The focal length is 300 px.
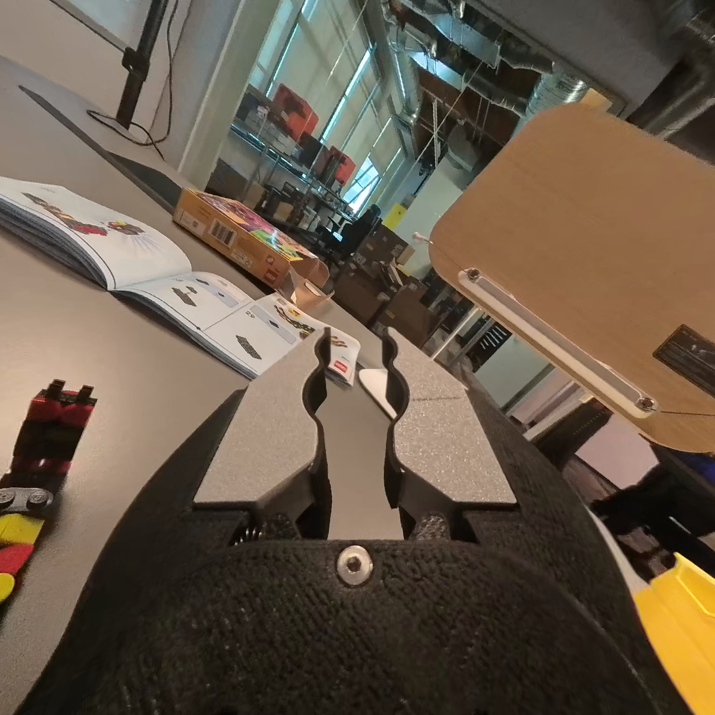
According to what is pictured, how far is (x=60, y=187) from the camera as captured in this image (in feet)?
0.931

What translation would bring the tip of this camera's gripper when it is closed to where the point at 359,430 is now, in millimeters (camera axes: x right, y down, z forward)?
(3, 80, 119)

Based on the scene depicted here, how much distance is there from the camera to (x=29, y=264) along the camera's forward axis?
0.193m

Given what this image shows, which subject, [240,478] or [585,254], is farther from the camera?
[585,254]

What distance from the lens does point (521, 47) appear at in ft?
8.548

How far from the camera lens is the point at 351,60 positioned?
4299mm

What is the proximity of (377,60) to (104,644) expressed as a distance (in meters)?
6.549

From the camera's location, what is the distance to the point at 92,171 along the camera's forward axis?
353 mm

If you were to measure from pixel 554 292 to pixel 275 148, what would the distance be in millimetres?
3611

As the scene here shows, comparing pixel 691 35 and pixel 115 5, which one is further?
pixel 115 5

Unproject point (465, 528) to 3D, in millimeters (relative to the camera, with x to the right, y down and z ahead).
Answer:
(22, 35, 62)

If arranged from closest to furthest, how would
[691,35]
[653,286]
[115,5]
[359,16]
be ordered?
1. [653,286]
2. [691,35]
3. [115,5]
4. [359,16]

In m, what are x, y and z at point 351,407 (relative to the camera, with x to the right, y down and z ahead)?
(-0.006, 0.049, 0.295)

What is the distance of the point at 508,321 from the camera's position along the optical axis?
313 millimetres

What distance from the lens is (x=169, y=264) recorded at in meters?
0.278

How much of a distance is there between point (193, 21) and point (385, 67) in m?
3.606

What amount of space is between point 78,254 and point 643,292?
1.566 ft

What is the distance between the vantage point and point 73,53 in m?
2.079

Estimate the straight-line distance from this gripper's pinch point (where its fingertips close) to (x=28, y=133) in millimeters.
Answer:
466

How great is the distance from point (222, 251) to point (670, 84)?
327.5 centimetres

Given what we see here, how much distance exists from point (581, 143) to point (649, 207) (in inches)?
3.79

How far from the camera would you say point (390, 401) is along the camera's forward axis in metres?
0.114

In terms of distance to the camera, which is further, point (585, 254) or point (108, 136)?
point (108, 136)

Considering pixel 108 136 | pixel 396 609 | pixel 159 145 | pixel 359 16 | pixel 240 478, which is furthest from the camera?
pixel 359 16

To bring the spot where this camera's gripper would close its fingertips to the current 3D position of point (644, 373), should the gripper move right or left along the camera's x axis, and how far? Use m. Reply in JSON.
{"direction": "right", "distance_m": 0.270}

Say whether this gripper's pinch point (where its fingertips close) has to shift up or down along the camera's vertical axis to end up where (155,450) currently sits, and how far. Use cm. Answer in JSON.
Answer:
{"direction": "down", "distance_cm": 6.0}

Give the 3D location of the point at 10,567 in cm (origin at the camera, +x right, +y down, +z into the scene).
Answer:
(-10.3, 6.2, 8.9)
